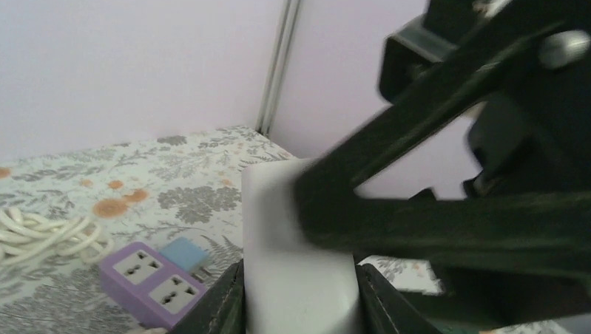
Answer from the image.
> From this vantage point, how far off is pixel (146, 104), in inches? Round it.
approximately 22 inches
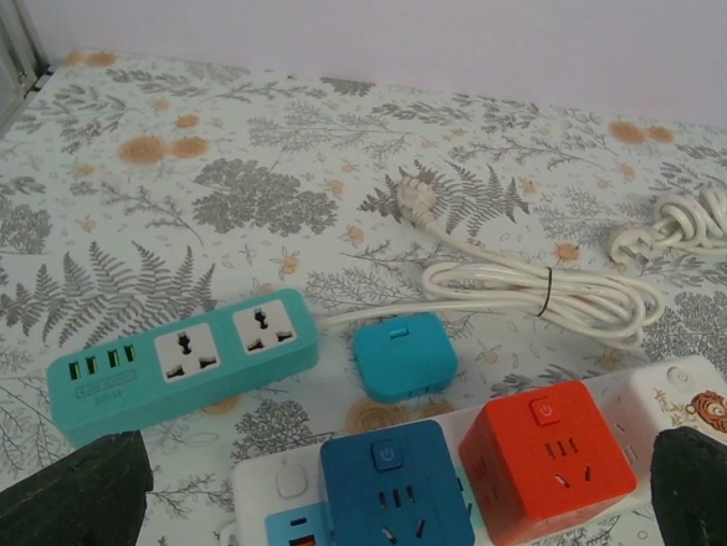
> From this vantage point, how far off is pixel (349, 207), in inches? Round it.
approximately 18 inches
